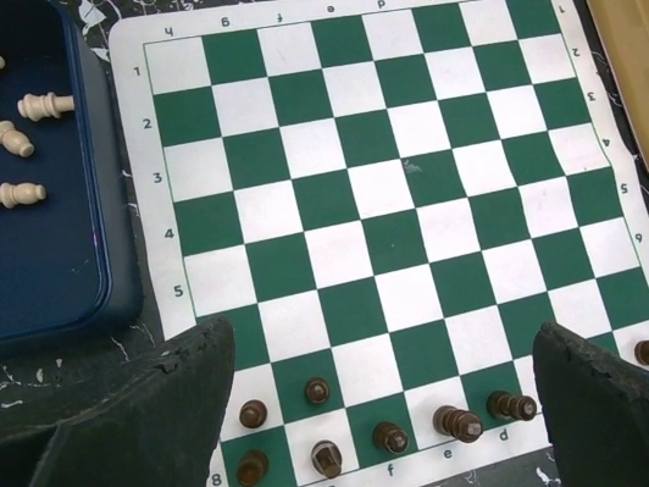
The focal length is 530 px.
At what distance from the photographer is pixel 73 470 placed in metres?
0.077

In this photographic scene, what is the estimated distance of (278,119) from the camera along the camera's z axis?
35.6 centimetres

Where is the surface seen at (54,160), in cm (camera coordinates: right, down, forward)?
(-16.1, -4.9, 34.1)

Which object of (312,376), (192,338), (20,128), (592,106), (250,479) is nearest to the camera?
(192,338)

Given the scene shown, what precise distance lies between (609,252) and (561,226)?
38 mm

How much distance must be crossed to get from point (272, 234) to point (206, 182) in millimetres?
53

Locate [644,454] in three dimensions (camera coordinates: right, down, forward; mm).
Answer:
(51, 34, 77)

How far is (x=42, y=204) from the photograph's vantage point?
1.099 feet

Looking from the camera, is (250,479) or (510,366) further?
(510,366)

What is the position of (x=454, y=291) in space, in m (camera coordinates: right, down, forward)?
(0.084, 0.031, 0.332)

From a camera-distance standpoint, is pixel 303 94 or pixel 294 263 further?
pixel 303 94

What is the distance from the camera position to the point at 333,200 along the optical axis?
344 millimetres

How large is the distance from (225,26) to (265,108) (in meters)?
0.065

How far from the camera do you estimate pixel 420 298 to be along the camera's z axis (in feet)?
1.082

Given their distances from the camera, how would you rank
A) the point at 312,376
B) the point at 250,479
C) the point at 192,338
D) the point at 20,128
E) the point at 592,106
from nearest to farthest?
the point at 192,338
the point at 250,479
the point at 312,376
the point at 20,128
the point at 592,106

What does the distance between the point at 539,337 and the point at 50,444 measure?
0.113 meters

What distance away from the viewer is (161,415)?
105mm

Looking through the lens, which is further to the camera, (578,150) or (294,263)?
(578,150)

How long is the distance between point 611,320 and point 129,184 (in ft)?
1.059

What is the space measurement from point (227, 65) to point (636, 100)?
28.7 cm

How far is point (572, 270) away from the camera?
1.107 feet

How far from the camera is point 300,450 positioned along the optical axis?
0.306m

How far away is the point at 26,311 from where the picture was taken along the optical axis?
320 mm
